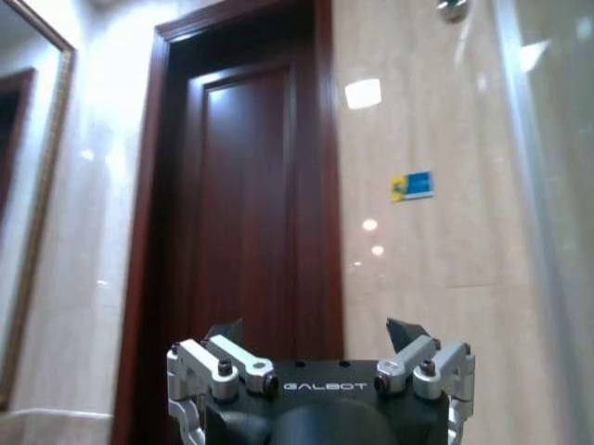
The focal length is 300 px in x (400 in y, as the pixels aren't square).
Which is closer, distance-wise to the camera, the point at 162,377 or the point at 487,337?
the point at 487,337

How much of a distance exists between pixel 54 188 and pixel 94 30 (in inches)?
24.78

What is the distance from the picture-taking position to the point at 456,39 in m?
0.981

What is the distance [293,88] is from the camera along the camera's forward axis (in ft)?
4.023

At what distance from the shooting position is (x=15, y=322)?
1.084 meters

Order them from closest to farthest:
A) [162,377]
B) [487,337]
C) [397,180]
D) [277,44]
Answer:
[487,337], [397,180], [162,377], [277,44]

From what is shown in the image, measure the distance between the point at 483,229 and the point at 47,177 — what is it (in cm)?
159.6

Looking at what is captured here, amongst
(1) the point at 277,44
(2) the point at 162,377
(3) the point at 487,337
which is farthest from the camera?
(1) the point at 277,44

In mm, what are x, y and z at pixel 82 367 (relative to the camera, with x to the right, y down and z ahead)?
(-815, 395, 1118)

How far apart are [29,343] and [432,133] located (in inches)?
61.64

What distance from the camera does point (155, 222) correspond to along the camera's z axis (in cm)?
119.6

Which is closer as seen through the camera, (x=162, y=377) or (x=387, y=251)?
(x=387, y=251)

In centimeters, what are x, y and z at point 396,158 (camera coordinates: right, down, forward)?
(30.8, -16.3, 95.7)

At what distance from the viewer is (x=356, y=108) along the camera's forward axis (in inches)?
40.62

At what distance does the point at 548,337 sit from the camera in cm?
74.6

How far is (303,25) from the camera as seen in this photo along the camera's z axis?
4.065 ft

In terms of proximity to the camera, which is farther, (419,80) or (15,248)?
(15,248)

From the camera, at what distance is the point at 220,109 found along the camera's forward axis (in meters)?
1.321

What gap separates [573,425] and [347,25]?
1092 mm

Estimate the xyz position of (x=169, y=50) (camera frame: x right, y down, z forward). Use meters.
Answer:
(-0.584, -0.594, 1.341)

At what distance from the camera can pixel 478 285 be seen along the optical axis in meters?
0.821

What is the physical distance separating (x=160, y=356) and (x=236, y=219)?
491 mm

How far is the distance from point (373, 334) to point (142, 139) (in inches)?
41.93
